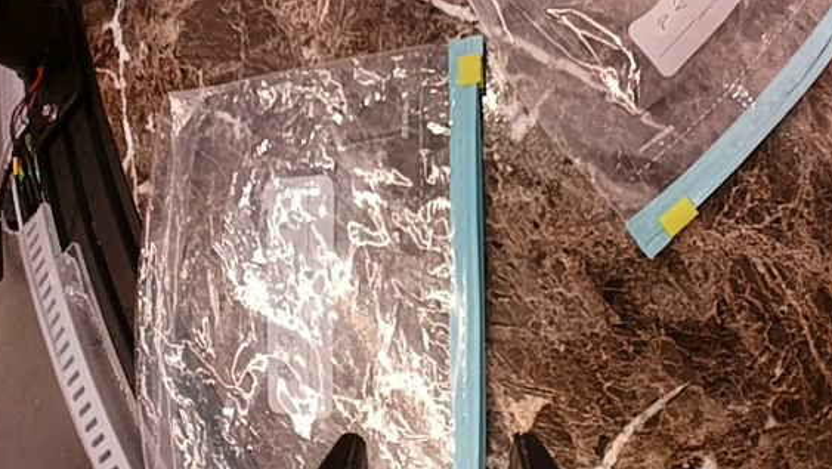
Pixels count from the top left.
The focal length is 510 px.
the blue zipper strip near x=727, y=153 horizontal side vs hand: right
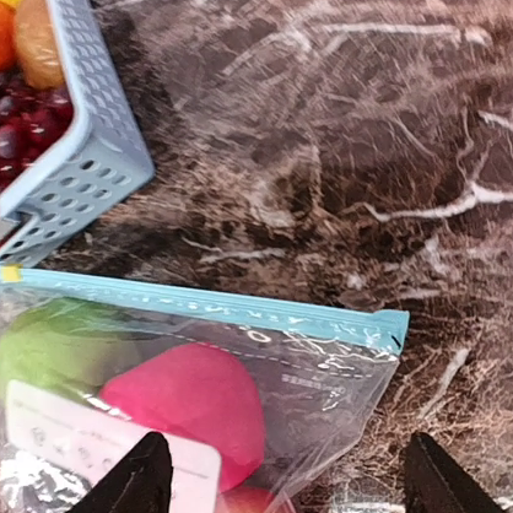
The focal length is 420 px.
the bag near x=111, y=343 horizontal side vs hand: left
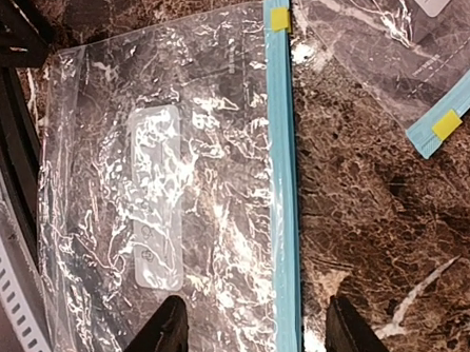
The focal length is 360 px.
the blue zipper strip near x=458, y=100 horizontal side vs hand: right
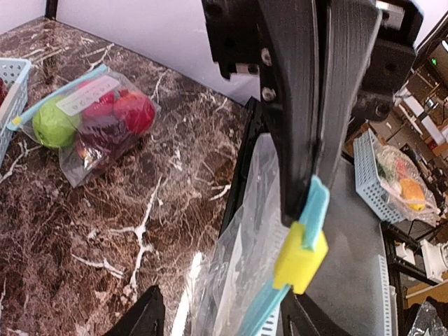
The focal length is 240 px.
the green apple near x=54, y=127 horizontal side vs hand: left
